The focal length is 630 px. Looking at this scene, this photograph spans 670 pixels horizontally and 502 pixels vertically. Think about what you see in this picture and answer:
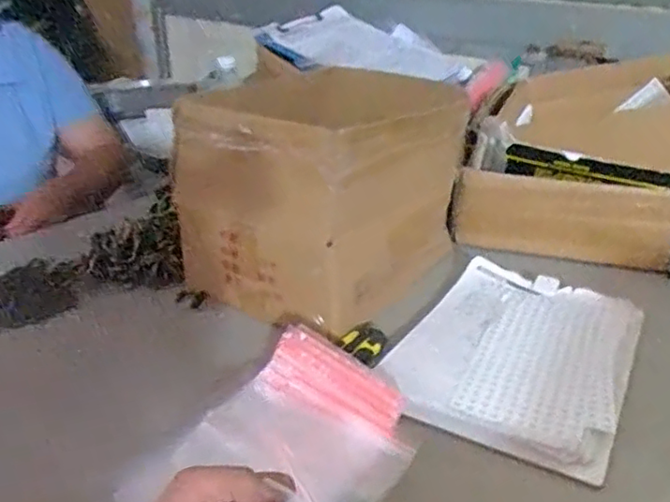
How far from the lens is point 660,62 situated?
3.001ft

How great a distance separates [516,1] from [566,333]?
0.642 metres

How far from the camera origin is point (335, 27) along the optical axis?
121.4cm

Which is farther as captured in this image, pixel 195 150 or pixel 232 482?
pixel 195 150

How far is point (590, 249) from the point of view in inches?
34.57

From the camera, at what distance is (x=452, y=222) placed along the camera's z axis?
3.093 ft

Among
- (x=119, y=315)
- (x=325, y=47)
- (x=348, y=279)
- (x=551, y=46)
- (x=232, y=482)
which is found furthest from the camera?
(x=325, y=47)

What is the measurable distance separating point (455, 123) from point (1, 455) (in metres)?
0.677

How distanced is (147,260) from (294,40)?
552mm

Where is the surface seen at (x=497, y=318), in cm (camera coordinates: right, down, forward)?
(19.8, 8.3, 75.5)

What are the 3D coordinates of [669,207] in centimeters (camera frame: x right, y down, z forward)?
(44.8, -5.8, 81.4)

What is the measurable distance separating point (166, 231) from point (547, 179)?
54.2 cm

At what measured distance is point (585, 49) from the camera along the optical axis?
102.8cm

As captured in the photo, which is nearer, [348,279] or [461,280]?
[348,279]

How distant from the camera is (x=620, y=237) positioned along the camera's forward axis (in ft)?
2.797

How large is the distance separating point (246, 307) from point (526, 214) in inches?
16.68

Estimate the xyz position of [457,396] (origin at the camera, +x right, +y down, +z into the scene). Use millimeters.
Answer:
(123, 145, 618)

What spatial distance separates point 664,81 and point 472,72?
13.12 inches

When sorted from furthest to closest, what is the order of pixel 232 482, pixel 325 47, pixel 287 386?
pixel 325 47 > pixel 287 386 > pixel 232 482

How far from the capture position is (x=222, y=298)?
791 mm

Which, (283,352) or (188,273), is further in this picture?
(188,273)

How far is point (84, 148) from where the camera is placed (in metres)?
1.347

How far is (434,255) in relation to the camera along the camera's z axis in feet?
3.000
